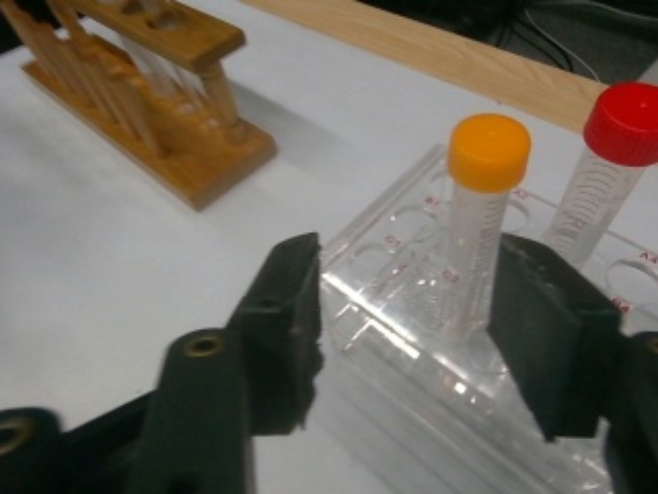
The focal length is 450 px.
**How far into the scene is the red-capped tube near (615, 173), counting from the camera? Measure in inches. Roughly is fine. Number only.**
4

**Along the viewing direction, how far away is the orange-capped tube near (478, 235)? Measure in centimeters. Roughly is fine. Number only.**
13

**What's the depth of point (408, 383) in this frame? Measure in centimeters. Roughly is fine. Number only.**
20

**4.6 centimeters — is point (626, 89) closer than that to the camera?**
Nope.

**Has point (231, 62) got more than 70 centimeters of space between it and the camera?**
Nope.

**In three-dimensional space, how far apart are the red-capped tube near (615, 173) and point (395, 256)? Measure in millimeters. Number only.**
72

